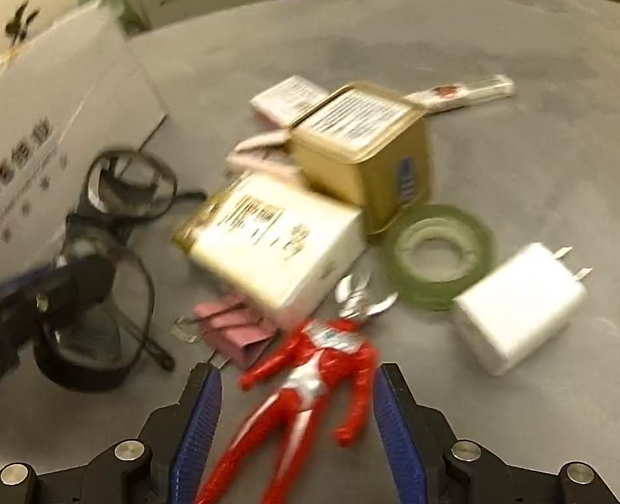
Give the depth of pixel (434,317) relative to the camera. Measure in metres. Leave out the unit. 0.154
Not the pixel distance, the real one: how far is pixel (434,317) from pixel (140,304), in metres? Leave out the unit. 0.139
Calculate the distance from pixel (161,236) to pixel (476,356). Measure in metres. Leave out the unit. 0.179
Between pixel (450,466) and pixel (227,51), which is further from where the shot was taken? pixel (227,51)
is the camera less than 0.4 meters away from pixel (140,304) yes
How far away from the viewer does pixel (476,356) sit, in metres? Leave out the unit. 0.140
Find the distance between pixel (161,236) and the camera. Measure in metres. Leave out the unit. 0.224
Let me check the distance from pixel (508,481) to pixel (450,466). Measure in metres. Leave out the unit. 0.013
